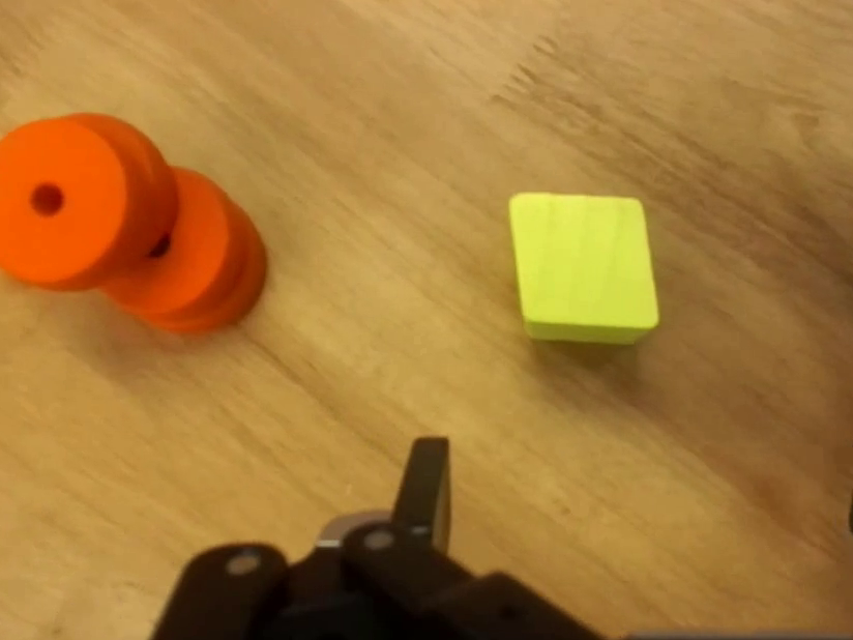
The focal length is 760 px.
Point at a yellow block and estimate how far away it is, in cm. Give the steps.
Position in the image: (581, 234)
Endpoints: (518, 276), (650, 259)
Span in the image = √((650 − 518)² + (276 − 259)²) = 133 px
Physical span ≈ 2.8 cm
Depth = focal length × physical span ÷ span in the image = 760 × 2.8 ÷ 133 = 16.0 cm
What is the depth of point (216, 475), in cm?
19.8
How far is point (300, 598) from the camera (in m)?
0.11
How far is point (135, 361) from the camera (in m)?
0.20
